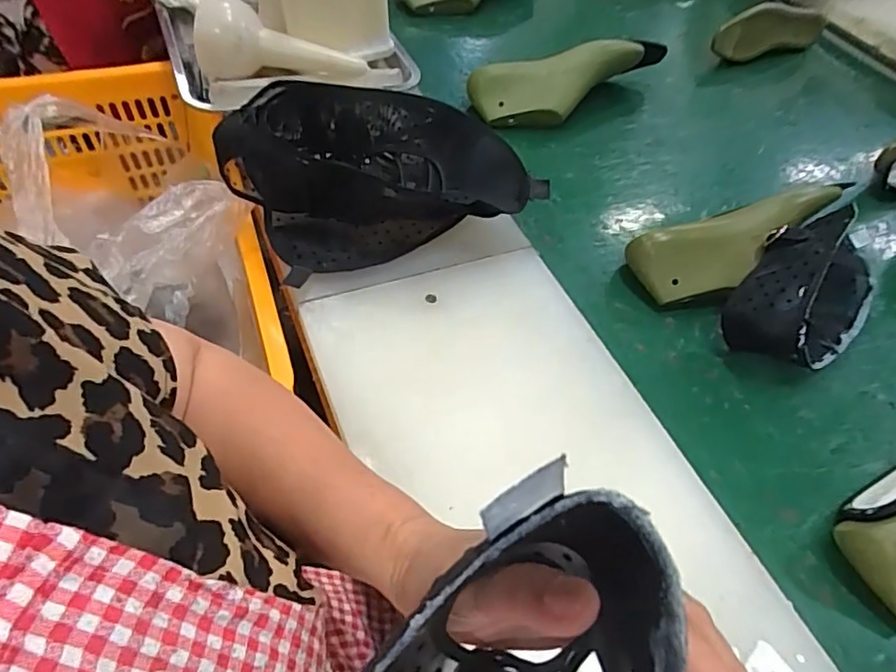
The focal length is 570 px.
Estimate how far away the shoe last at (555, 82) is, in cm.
82.6
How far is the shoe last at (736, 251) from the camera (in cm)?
63.8
